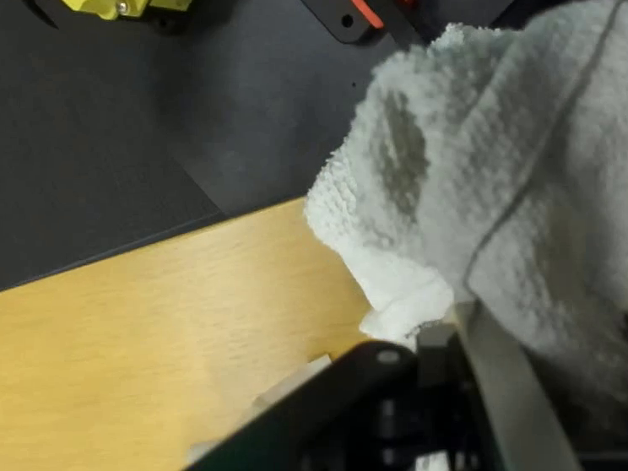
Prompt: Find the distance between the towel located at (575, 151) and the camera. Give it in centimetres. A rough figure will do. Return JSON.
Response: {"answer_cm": 11}

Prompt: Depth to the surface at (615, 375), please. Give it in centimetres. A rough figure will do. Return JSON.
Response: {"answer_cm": 11}

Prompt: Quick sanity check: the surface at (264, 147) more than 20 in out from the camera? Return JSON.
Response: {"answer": false}

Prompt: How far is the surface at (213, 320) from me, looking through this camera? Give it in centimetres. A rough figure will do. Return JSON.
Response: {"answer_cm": 40}

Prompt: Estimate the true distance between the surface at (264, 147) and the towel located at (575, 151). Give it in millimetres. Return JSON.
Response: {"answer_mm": 303}

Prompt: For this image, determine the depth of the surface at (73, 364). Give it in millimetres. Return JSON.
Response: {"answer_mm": 467}

